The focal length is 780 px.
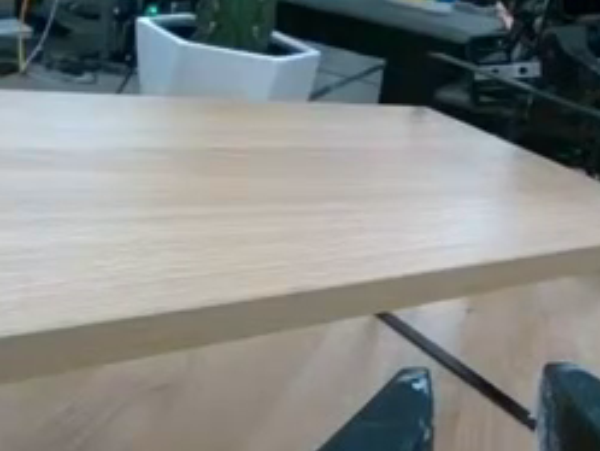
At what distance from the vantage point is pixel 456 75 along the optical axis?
1.06 metres

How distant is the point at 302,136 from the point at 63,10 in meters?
4.45

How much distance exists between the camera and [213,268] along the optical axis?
0.704 feet

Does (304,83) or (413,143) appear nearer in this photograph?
(413,143)

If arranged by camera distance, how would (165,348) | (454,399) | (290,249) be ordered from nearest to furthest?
(165,348), (290,249), (454,399)

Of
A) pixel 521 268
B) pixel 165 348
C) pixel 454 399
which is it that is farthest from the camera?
pixel 454 399

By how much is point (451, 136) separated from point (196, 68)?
0.25m

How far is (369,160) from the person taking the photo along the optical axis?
34.6 centimetres

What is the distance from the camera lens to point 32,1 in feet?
14.26

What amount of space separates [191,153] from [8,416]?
0.16 metres

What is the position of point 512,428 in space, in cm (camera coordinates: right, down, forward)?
(11.9, 11.4, 42.4)

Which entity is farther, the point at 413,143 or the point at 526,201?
the point at 413,143

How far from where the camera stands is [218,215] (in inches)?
9.89

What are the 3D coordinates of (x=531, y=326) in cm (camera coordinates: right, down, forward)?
(16.9, 7.4, 55.1)

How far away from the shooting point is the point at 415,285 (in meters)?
0.24

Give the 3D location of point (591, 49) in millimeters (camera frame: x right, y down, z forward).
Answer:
(205, -124, 530)

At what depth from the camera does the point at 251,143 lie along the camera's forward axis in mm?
337

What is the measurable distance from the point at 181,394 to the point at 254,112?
0.15 meters

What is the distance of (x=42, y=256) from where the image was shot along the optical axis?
0.20 metres

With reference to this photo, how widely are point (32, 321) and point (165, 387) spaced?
24.8cm

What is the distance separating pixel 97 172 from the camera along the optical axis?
0.890ft

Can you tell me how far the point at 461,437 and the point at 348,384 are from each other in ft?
0.24
